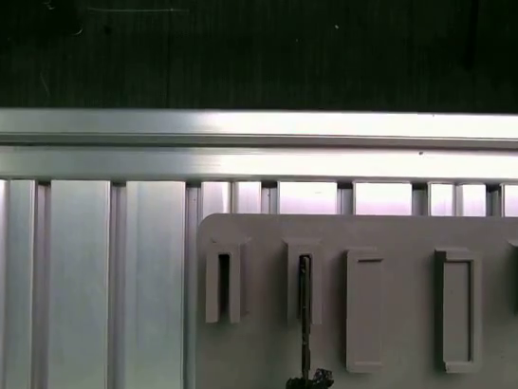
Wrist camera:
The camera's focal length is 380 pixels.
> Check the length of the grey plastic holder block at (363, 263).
2 in
